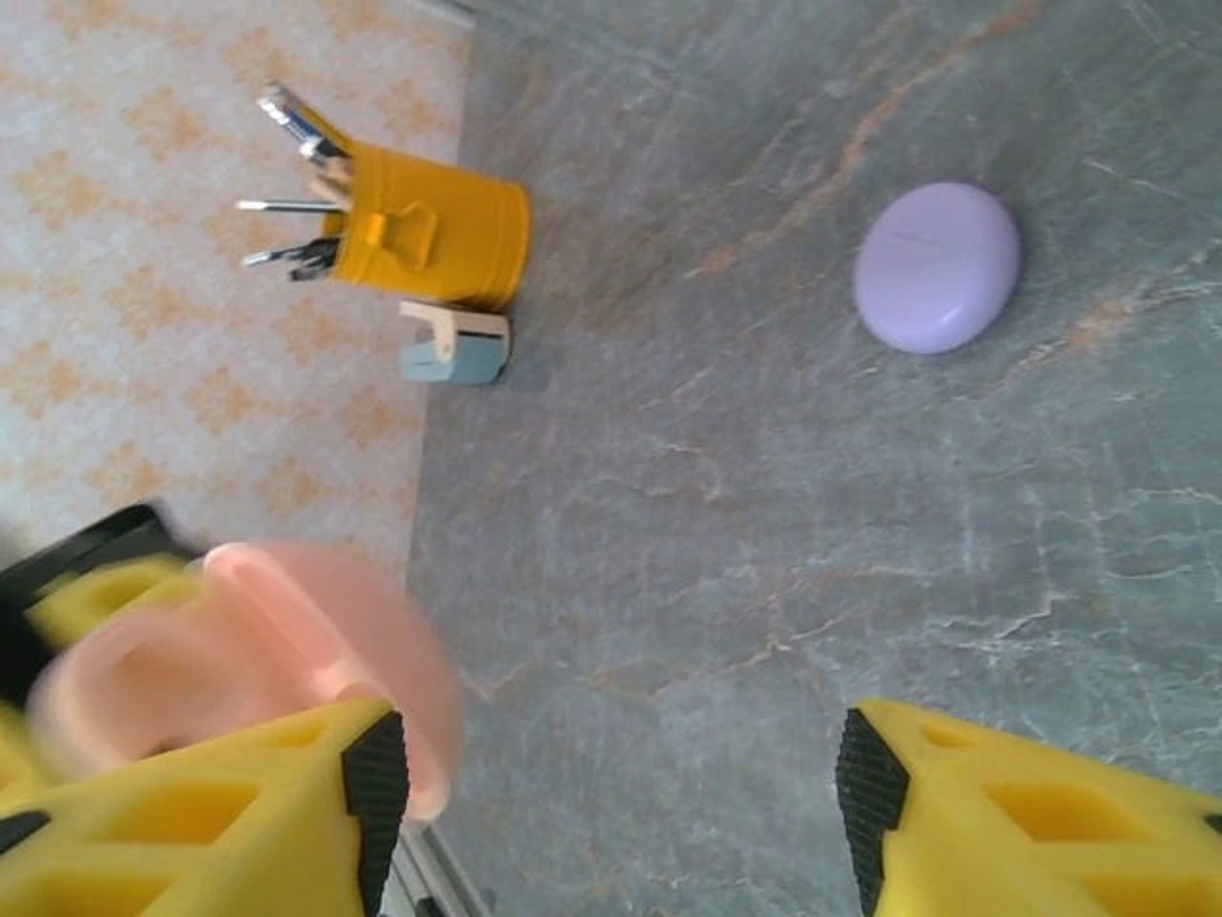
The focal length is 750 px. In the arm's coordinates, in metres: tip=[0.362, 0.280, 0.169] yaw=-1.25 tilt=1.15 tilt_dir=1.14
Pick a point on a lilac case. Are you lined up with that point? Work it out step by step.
Lilac case: at (936, 266)
Where the gripper would land if lowered vertically: (1177, 679)
Offset right in the image: about -0.033 m
Offset up in the image: about 0.110 m
Image right, in the arm's axes = (cos(yaw), sin(yaw)) = (cos(-1.25), sin(-1.25)) = (0.315, -0.949)
Image up, in the arm's axes = (-sin(yaw), cos(yaw)) = (0.949, 0.315)
Move = offset right * image right + offset up * image up = -0.033 * (0.315, -0.949) + 0.110 * (0.949, 0.315) = (0.094, 0.066) m
Goal = tip + move = (0.362, 0.280) + (0.094, 0.066) = (0.456, 0.346) m
Distance to move = sqrt(0.094^2 + 0.066^2) = 0.115 m
Lined up (within 0.02 m)? 0.115 >= 0.02, so no
